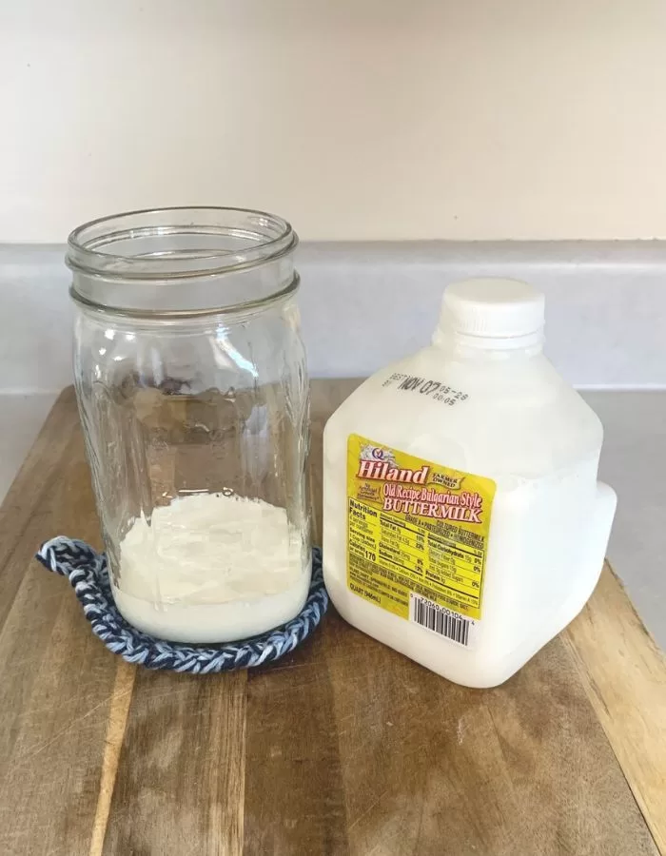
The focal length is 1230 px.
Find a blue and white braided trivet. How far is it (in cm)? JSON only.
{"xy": [162, 650], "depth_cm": 47.2}
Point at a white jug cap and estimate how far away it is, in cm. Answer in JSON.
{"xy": [493, 311], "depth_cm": 43.0}
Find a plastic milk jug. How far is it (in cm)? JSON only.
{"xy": [466, 493], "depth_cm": 43.3}
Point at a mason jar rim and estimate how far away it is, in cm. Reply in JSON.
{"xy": [180, 255], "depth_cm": 50.6}
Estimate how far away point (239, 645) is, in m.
0.477
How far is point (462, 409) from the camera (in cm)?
43.6
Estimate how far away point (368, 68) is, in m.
0.637
